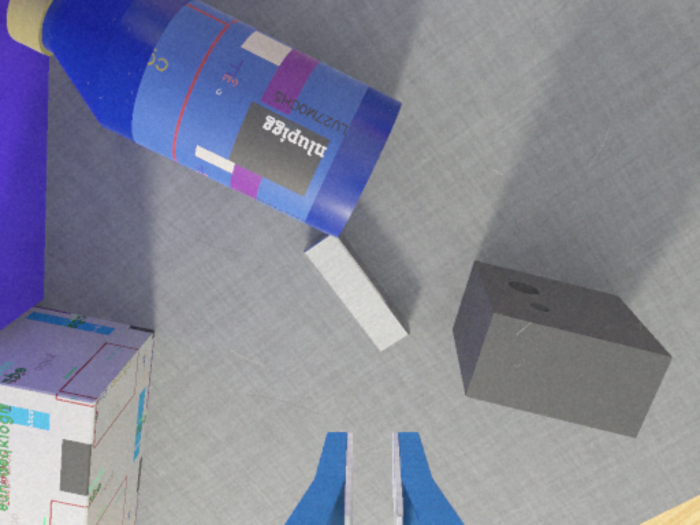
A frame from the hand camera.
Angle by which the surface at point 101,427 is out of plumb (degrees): 0
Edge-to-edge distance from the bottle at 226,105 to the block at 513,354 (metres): 0.07
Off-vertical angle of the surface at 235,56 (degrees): 48
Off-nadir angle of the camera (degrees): 19
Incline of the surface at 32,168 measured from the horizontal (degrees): 90
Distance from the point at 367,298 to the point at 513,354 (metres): 0.08
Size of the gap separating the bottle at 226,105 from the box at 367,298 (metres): 0.01
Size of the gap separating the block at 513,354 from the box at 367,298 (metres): 0.02
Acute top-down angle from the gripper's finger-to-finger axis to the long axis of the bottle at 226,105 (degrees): 27
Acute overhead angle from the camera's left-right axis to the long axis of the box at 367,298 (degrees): 54
